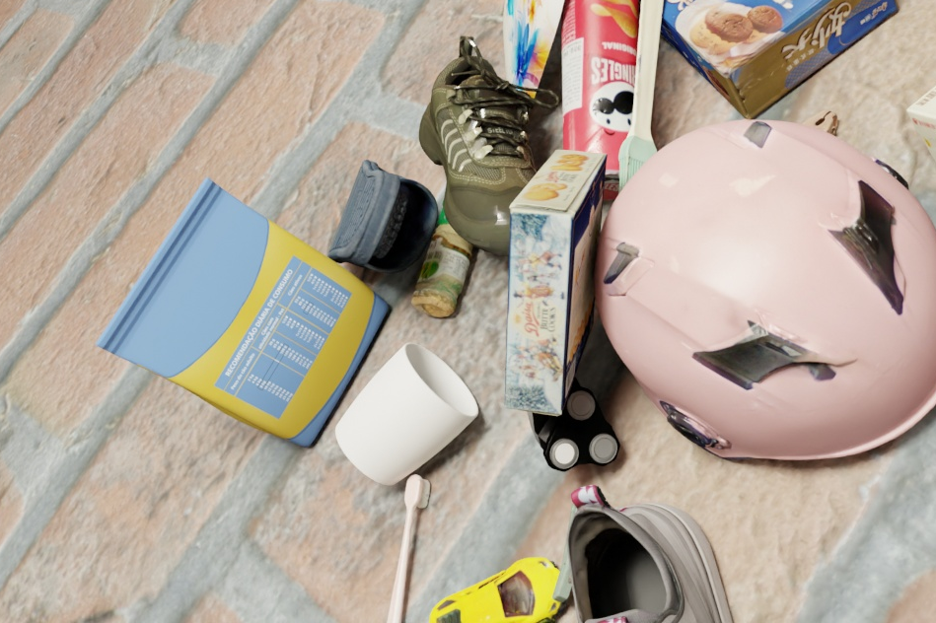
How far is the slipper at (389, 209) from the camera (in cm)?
81.0
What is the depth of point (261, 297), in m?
0.721
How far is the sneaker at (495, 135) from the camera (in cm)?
78.3
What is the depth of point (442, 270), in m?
0.793
